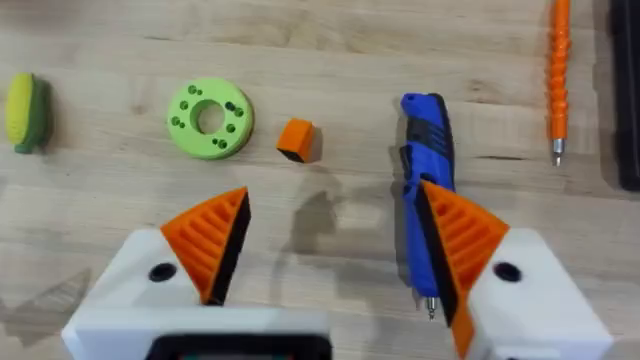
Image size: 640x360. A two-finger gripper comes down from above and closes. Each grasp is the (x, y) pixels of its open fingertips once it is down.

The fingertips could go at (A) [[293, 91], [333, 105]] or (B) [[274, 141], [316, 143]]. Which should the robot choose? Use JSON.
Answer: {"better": "B", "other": "misses"}

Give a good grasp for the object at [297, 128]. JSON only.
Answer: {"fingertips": [[273, 132], [318, 142]]}

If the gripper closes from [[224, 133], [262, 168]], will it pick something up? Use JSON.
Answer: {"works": false, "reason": "blocked"}

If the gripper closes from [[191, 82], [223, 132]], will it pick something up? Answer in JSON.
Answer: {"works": false, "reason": "finger_hits_object"}

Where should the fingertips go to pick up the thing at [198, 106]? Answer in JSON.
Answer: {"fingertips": [[215, 118], [241, 79]]}

